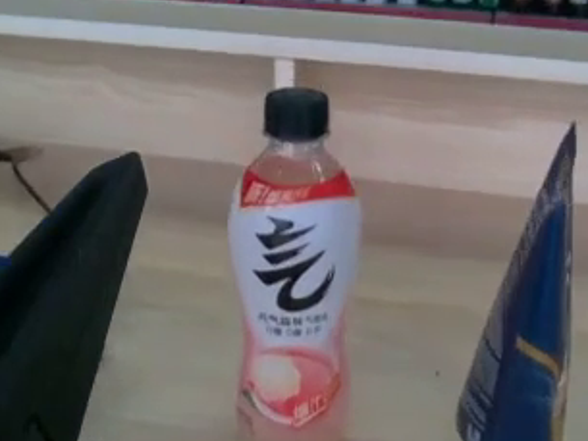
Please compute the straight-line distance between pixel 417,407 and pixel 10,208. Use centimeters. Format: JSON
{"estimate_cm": 43.5}
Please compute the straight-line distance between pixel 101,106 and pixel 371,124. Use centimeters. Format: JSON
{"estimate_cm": 30.5}
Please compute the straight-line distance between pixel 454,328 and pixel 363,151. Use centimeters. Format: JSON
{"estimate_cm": 23.7}
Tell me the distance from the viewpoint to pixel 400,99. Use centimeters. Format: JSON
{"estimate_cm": 58.4}
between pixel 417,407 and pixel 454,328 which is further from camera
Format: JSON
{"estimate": "pixel 454,328"}
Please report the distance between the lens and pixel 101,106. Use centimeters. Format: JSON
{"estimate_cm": 70.7}
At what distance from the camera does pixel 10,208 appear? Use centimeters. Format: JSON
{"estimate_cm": 61.9}
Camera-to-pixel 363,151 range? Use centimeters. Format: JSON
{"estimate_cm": 62.5}
